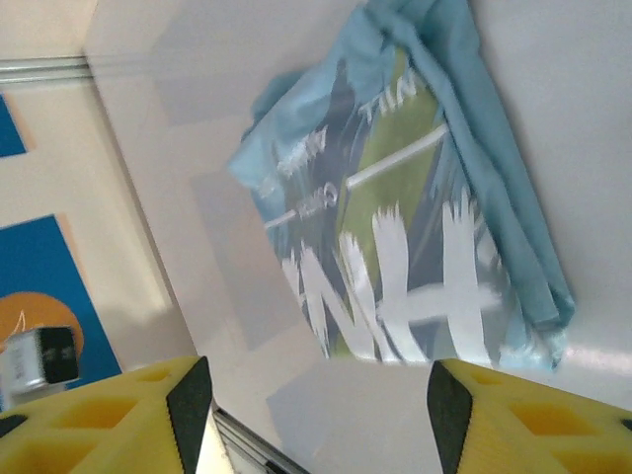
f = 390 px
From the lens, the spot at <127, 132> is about 63.0 centimetres away.
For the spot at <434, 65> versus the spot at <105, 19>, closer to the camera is the spot at <434, 65>.
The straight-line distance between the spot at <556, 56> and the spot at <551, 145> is 3.9 centimetres.
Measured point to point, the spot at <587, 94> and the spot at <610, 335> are 11.8 centimetres apart.
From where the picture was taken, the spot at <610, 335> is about 19.3 centimetres away.
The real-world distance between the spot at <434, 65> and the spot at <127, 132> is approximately 57.8 centimetres.
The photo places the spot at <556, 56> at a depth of 17.1 centimetres.
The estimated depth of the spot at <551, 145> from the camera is 18.4 centimetres.
